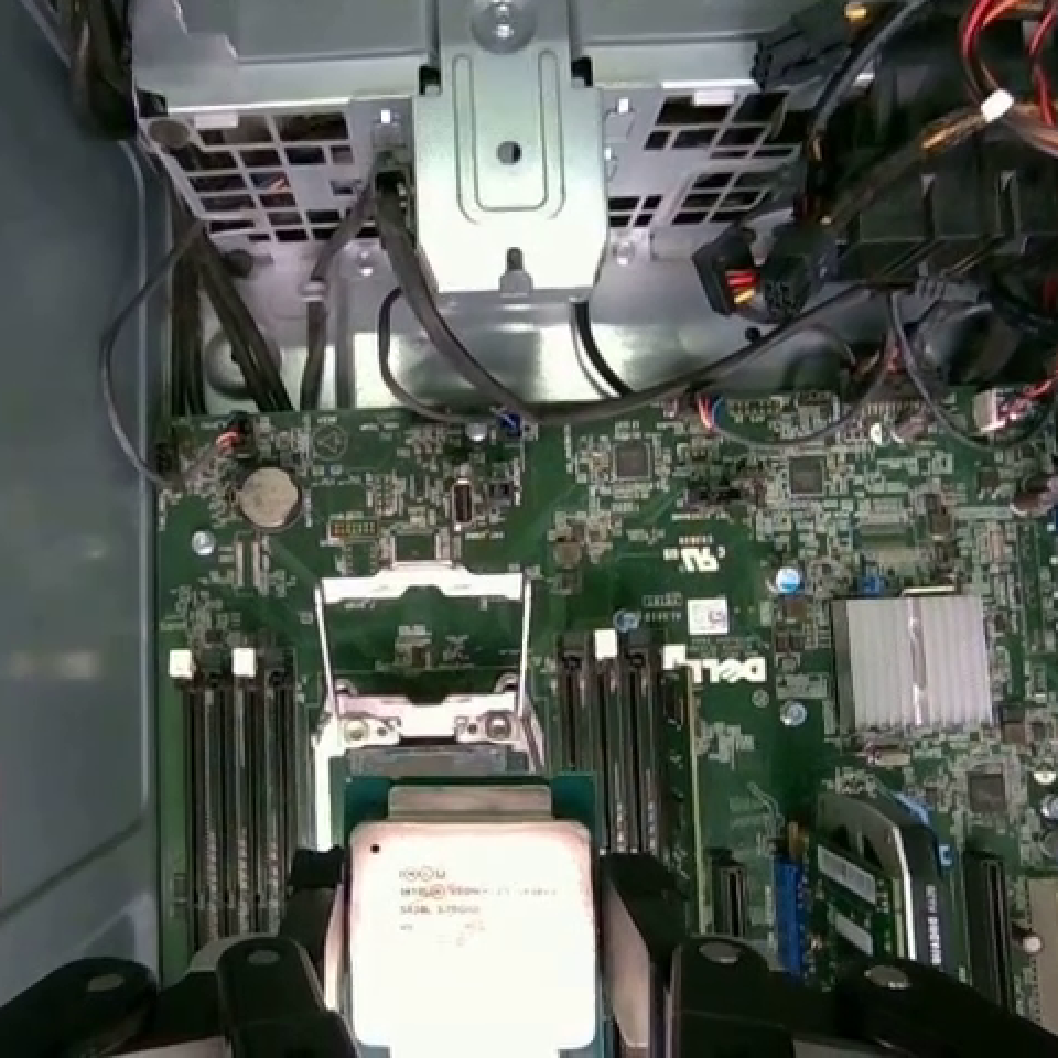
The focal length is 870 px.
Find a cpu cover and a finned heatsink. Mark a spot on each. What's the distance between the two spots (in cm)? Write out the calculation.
Cpu cover: pixel (422, 587), depth ≈ 29.7 cm
Finned heatsink: pixel (911, 657), depth ≈ 27.6 cm
Gap across the image ≈ 15.7 cm
Depth gap = 29.7 - 27.6 = 2.1 cm
Straight-line distance = sqrt(gap across the image^2 + depth gap^2) = sqrt(15.7^2 + 2.1^2) = 15.8 cm
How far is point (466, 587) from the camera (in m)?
0.29
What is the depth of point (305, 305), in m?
0.32
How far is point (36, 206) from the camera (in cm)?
21.5
